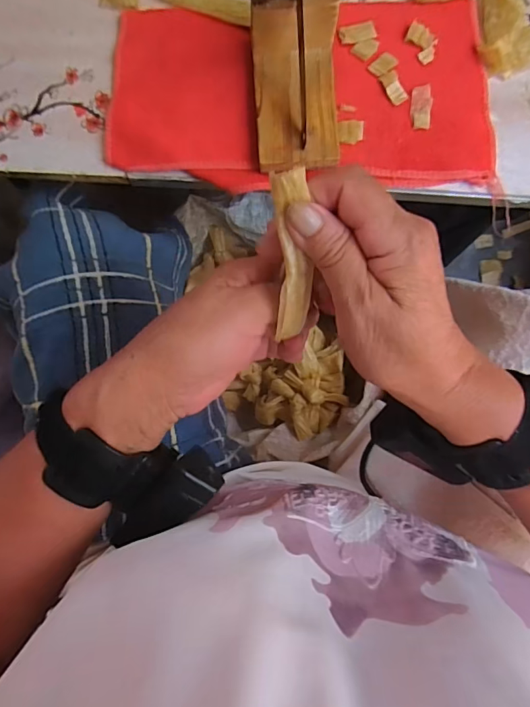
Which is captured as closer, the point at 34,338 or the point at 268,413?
the point at 34,338

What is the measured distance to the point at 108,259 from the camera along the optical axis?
1.191 ft

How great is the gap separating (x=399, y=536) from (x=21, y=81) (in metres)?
0.45

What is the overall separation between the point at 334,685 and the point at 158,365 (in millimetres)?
152

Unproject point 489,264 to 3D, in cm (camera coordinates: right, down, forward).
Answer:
(41.7, -16.4, 83.8)

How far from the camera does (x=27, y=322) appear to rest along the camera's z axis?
0.35 metres

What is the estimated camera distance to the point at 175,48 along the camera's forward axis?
0.36 m

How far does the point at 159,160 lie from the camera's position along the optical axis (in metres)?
0.35

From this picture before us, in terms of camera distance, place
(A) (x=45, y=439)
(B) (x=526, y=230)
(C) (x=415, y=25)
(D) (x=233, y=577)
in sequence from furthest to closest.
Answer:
(B) (x=526, y=230) → (C) (x=415, y=25) → (A) (x=45, y=439) → (D) (x=233, y=577)

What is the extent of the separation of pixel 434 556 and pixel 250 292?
0.575ft

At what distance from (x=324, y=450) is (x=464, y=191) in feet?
0.90

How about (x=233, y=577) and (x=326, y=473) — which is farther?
(x=326, y=473)

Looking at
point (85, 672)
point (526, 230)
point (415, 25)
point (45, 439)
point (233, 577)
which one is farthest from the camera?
point (526, 230)

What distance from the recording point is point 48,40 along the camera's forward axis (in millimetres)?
373

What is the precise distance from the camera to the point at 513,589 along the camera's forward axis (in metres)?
0.23

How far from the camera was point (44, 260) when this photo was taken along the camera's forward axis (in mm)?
353

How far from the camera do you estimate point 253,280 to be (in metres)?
0.25

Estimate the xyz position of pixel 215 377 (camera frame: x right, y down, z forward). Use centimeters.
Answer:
(-2.6, 1.3, 24.0)

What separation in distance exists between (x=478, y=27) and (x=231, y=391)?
1.344 feet

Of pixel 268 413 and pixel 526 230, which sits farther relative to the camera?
pixel 526 230

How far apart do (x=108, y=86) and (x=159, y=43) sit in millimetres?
53

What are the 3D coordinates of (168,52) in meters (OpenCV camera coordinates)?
(-0.077, -0.241, 0.362)

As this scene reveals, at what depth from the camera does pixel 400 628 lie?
20.3 centimetres
